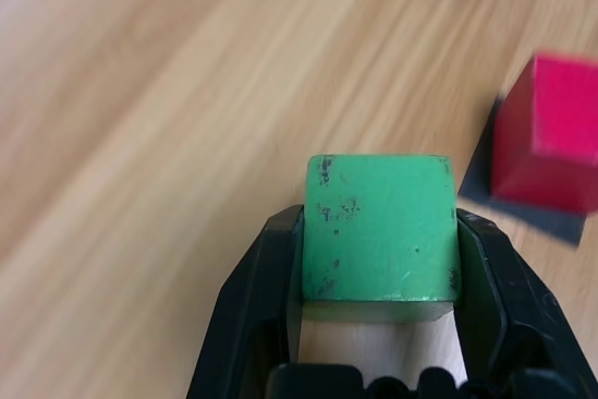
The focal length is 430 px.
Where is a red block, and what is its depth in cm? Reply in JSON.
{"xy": [574, 141], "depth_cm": 13.5}
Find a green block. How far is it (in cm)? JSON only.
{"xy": [381, 263], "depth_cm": 10.6}
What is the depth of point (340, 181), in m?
0.11
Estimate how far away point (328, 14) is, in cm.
20.6
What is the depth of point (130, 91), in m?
0.19
